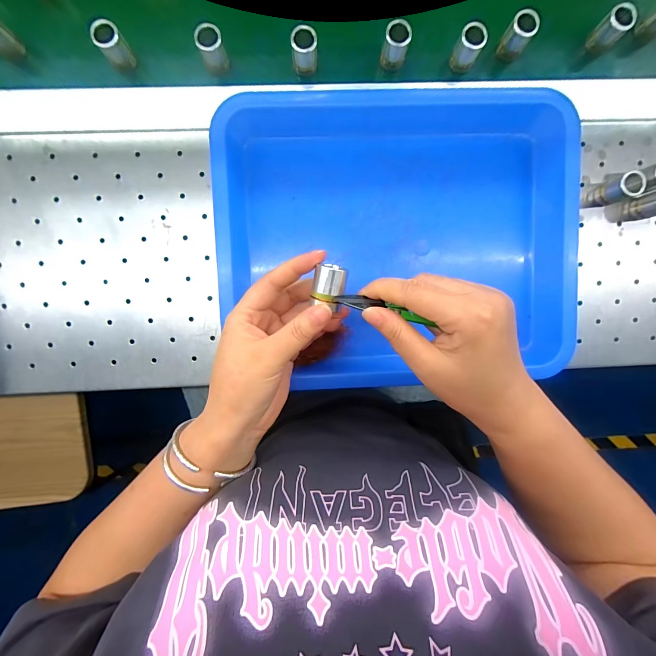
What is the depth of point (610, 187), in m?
0.290
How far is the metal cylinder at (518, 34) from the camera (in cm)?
29.8
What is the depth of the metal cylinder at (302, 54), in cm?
28.7
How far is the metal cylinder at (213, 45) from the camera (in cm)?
28.5
